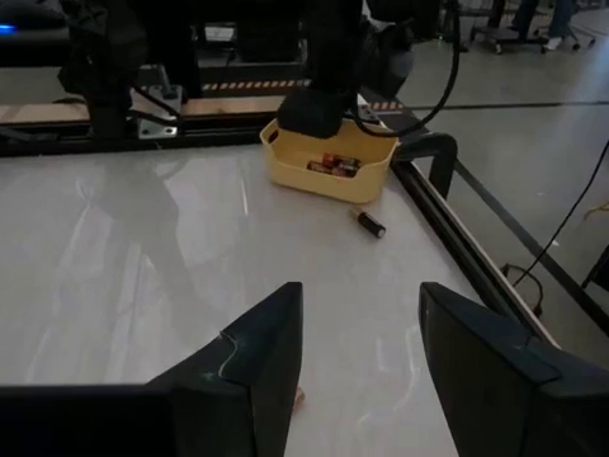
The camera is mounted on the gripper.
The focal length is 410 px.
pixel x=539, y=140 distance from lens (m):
2.610
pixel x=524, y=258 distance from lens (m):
1.711
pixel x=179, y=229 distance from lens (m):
0.441
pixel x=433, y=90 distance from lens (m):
3.236
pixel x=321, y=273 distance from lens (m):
0.395
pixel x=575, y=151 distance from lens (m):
2.511
